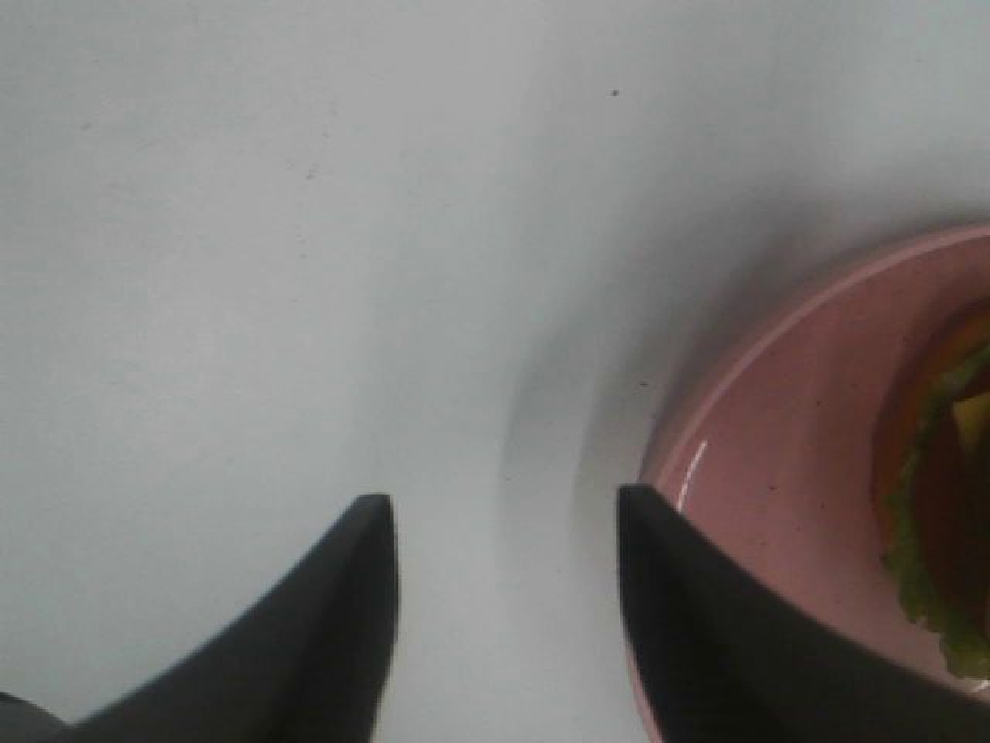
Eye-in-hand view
To line up with the burger seen at (936, 449), the gripper must shift right.
Measured at the fingertips, my distance to the pink plate seen at (743, 364) is 12.8 cm.
The gripper's remaining advance to be level with the burger seen at (936, 449) is 8.9 cm.
